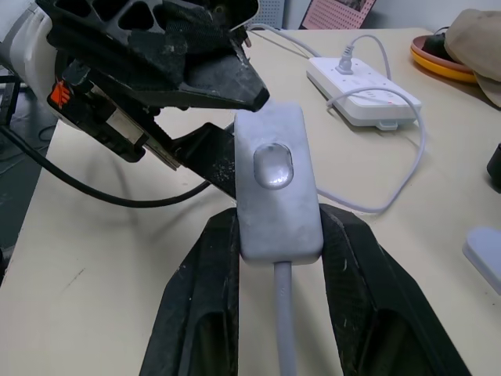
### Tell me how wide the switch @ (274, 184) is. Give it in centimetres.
That'd be about 1.2 centimetres.

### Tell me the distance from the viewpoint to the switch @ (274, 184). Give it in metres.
Estimated at 0.094 metres.

